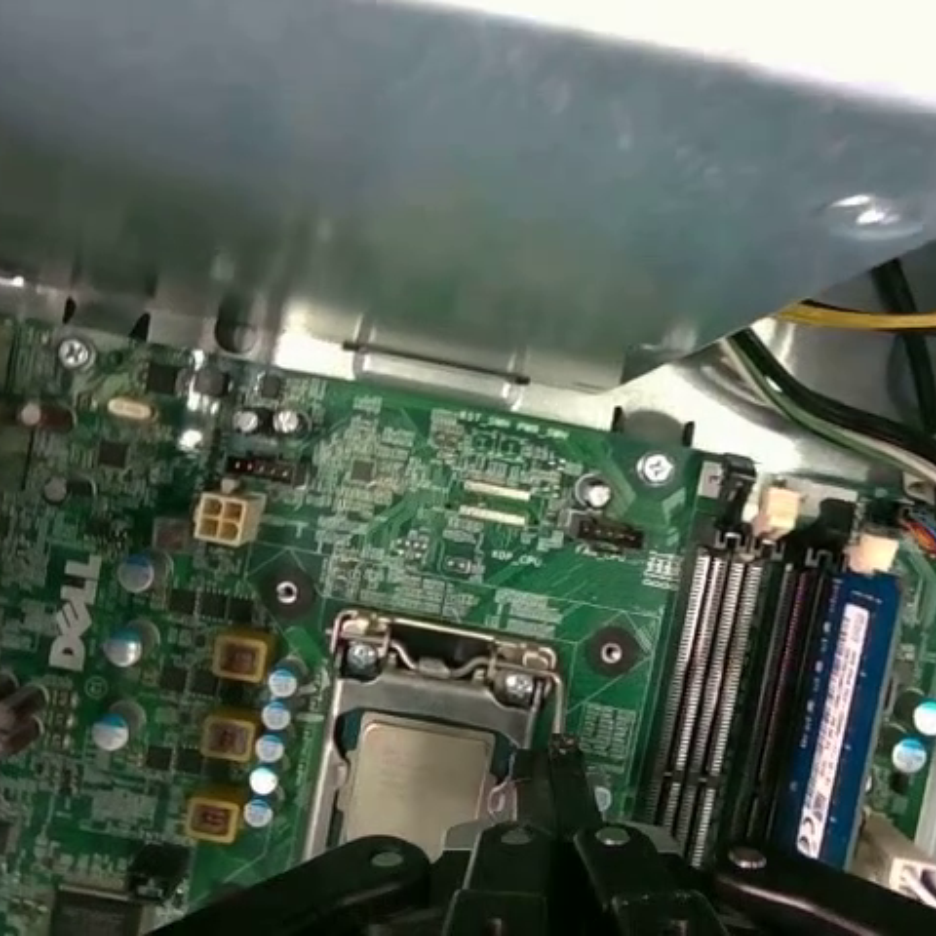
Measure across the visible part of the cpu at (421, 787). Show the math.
True span ~ 3.1 cm
Endpoints: (348, 774), (486, 800)
Span in the image = sqrt((486 - 348)**2 + (800 - 774)**2) = 140 px
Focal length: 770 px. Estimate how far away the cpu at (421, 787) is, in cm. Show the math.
Depth = focal length * true span / span in the image = 770 * 3.1 / 140 = 17.1 cm
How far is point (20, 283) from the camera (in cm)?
18.0
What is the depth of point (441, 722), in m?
0.173
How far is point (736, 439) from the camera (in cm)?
18.7
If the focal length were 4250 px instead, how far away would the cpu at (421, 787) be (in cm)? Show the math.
Depth = focal length * true span / span in the image = 4250 * 3.1 / 140 = 94.1 cm
